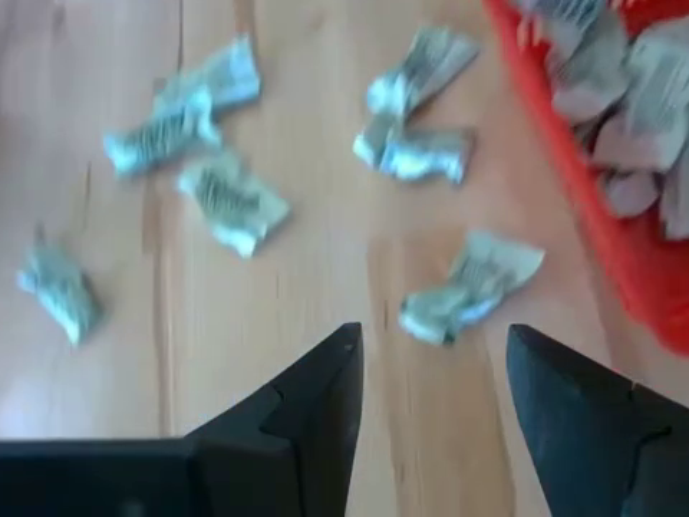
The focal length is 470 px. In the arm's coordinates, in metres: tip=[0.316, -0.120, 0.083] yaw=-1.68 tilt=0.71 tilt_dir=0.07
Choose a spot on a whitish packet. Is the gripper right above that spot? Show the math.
Whitish packet: pixel (497, 264)
Spot straight below the gripper: (451, 377)
Error right in the image: about 0.021 m
Error up in the image: about 0.041 m
Image right, in the arm's axes = (cos(yaw), sin(yaw)) = (cos(-1.68), sin(-1.68)) = (-0.109, -0.994)
Image up, in the arm's axes = (-sin(yaw), cos(yaw)) = (0.994, -0.109)
Move = error right * image right + error up * image up = 0.021 * (-0.109, -0.994) + 0.041 * (0.994, -0.109) = (0.038, -0.025) m
Target = tip + move = (0.316, -0.120) + (0.038, -0.025) = (0.354, -0.145) m
Distance to move = sqrt(0.038^2 + (-0.025)^2) = 0.045 m
Lined up (within 0.02 m)? 0.045 >= 0.02, so no
